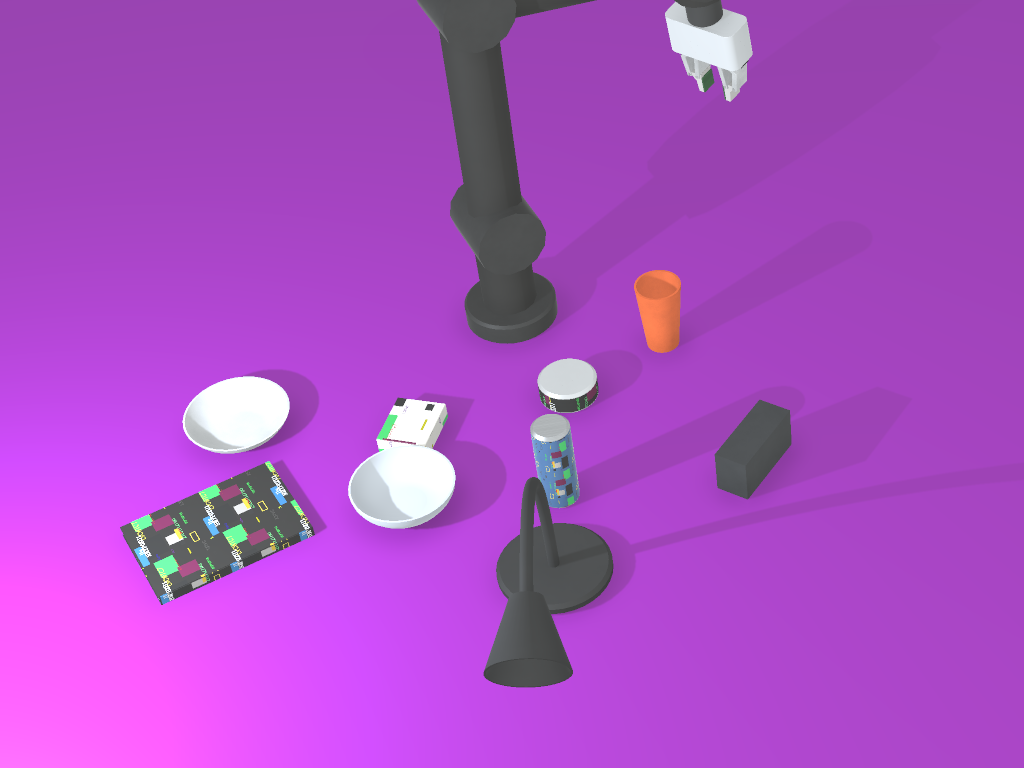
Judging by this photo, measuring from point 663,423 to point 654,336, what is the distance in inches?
5.98

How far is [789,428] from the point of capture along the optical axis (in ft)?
9.469

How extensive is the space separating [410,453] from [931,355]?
2.463 feet

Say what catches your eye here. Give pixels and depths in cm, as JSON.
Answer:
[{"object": "bowl", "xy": [236, 414], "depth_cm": 309.2}]

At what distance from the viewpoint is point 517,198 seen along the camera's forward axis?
9.893 ft

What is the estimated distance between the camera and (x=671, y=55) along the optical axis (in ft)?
11.944

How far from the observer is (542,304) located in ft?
10.305

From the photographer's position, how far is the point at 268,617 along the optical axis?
110.01 inches

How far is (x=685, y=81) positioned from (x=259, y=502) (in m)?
1.133

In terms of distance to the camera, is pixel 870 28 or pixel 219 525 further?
pixel 870 28

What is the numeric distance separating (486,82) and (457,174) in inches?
23.93

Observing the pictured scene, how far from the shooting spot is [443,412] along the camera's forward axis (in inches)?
118.76

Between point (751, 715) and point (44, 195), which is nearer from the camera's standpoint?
point (751, 715)

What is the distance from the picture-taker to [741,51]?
2975mm

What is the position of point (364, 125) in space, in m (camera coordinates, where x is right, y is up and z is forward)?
(-0.250, 0.439, 3.601)

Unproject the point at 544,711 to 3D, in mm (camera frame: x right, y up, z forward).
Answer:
(40, -405, 2621)

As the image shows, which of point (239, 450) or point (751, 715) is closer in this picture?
point (751, 715)

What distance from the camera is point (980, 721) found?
252.7cm
